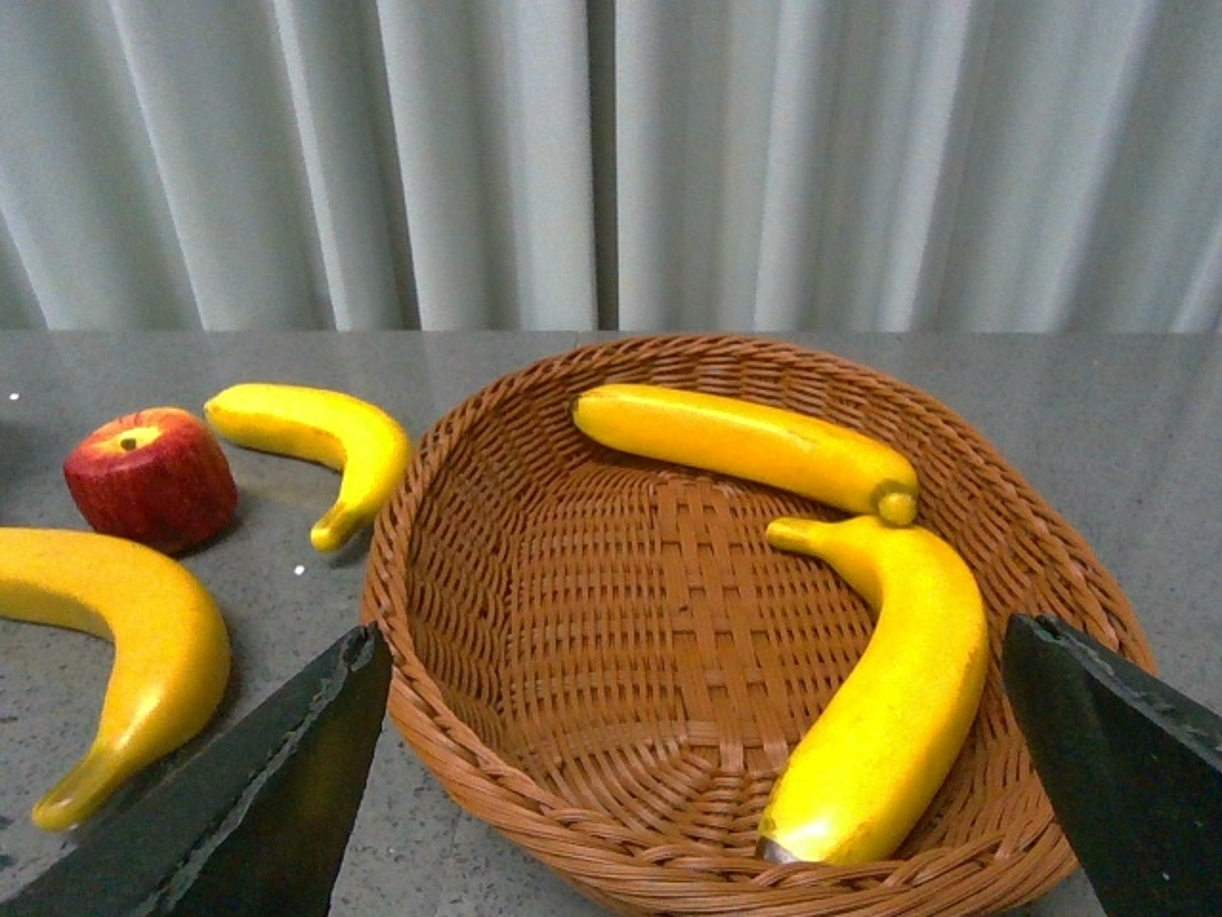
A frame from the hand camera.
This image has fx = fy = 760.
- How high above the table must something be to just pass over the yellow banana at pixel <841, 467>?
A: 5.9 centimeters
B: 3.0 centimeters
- A
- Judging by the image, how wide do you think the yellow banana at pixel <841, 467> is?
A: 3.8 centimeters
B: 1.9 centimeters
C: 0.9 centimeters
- A
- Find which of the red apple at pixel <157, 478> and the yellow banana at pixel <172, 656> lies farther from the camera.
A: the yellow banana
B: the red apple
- B
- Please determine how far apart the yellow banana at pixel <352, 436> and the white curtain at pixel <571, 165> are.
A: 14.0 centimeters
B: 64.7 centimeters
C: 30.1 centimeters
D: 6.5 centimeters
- C
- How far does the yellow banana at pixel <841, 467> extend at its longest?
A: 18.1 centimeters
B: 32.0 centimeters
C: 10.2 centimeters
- A
